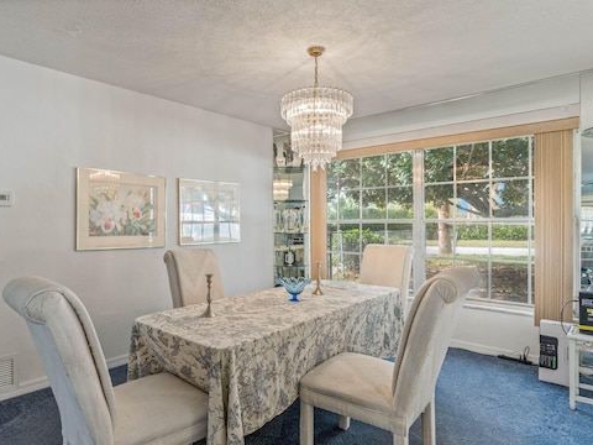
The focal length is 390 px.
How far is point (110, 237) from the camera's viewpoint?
3.19 metres

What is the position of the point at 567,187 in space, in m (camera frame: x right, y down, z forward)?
(2.29, -0.30, 3.53)

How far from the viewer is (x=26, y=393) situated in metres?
2.68

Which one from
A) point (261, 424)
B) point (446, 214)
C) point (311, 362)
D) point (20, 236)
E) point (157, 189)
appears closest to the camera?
point (261, 424)

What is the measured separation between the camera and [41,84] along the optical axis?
9.20 feet

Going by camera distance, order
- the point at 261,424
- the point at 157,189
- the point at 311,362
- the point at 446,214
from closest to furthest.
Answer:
1. the point at 261,424
2. the point at 311,362
3. the point at 157,189
4. the point at 446,214

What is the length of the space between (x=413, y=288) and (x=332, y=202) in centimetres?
144

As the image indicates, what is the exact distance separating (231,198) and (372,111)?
1.76 meters

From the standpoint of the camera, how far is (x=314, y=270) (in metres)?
5.18

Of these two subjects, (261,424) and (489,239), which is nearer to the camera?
(261,424)

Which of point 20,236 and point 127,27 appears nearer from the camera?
point 127,27

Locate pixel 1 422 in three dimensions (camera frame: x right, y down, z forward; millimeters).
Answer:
(-1841, 1247, 2287)

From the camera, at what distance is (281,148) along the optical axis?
4942 mm

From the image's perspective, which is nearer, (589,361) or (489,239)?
(589,361)

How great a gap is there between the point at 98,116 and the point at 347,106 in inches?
81.2

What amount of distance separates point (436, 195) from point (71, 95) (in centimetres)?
365

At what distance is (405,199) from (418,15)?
248 cm

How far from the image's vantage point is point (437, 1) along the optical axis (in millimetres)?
2174

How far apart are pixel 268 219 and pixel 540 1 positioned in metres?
3.24

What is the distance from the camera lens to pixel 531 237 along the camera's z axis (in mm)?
3873

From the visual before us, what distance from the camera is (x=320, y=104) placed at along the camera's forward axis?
8.52 feet

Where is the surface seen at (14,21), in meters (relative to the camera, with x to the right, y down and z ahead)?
(-1.66, -1.18, 2.16)

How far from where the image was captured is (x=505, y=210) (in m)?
4.00
